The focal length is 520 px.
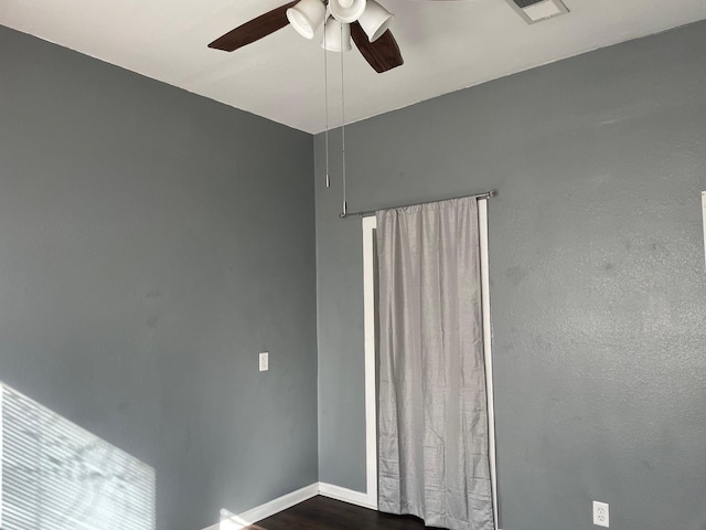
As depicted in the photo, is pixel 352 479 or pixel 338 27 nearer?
pixel 338 27

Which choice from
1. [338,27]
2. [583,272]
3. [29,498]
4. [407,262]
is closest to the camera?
[338,27]

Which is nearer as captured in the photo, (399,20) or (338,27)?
(338,27)

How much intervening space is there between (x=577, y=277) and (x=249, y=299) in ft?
6.44

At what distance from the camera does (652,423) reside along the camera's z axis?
248 cm

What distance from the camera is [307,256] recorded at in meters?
3.80

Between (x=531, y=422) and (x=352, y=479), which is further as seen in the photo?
(x=352, y=479)

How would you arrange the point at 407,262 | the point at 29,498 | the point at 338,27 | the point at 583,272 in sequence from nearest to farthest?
the point at 338,27
the point at 29,498
the point at 583,272
the point at 407,262

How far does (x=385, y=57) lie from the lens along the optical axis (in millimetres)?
2129

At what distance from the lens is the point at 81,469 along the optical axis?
2457mm

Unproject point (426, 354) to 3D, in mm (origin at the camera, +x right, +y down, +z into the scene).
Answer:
(451, 552, 3186)

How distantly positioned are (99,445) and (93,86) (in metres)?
1.81

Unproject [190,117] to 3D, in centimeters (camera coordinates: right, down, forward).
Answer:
(-98, -88, 311)

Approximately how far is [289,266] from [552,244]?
5.74 ft

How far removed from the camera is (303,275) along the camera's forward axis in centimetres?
376

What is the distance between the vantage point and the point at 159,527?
9.03 ft

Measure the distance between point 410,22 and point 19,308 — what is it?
7.23ft

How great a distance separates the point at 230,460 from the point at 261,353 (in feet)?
2.22

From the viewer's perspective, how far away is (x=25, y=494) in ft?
7.51

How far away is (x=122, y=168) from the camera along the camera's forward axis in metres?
2.76

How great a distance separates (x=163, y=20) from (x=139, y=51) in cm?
36

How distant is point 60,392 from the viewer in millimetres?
2430

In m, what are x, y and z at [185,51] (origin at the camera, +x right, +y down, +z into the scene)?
(-0.85, -1.08, 2.63)
